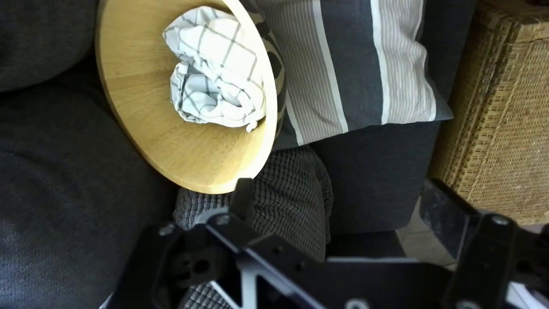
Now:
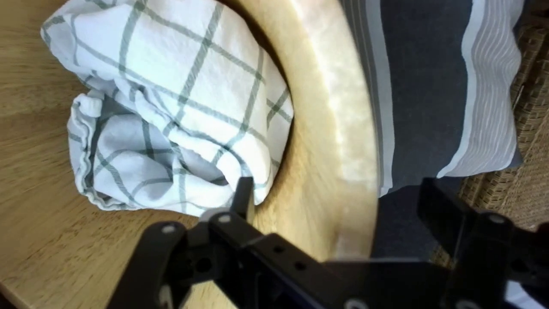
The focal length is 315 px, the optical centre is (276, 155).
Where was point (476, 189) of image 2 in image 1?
[462, 150]
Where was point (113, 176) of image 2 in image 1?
[191, 102]
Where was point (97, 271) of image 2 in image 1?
[181, 150]
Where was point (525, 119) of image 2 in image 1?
[495, 91]
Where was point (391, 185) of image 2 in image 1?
[345, 124]
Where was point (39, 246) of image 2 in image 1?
[156, 136]
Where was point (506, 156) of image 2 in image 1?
[426, 109]
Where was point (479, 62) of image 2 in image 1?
[385, 48]
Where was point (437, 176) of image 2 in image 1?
[378, 120]
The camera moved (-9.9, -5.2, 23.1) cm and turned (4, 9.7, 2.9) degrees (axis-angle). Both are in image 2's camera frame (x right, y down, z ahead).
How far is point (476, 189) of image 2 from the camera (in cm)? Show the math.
Same point in image 1: (462, 150)
Lens distortion: small
With the camera's turn undone = (462, 150) rotated by (-4, -9.7, -2.9) degrees = (396, 164)
Disparity in x = 396 − 476 = -80 px
Pixels from centre = 396 − 276 = 120 px
Depth = (focal length × move right − pixels from centre × move ahead) ÷ disparity = (315 × (-9.9) − 120 × 23.1) ÷ (-80) = (-3118.5 − 2772) ÷ (-80) = -5890.5 ÷ (-80) = 73.6 cm
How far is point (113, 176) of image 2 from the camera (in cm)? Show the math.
Same point in image 1: (191, 102)
Lens distortion: small
With the camera's turn undone = (191, 102) rotated by (-4, -9.7, -2.9) degrees = (129, 128)
Disparity in y = 128 − 176 = -48 px
Pixels from centre = 128 − 155 = -27 px
Depth = (focal length × move down − pixels from centre × move ahead) ÷ disparity = (315 × (-5.2) − (-27) × 23.1) ÷ (-48) = (-1638 − (-623.7)) ÷ (-48) = -1014.3 ÷ (-48) = 21.1 cm
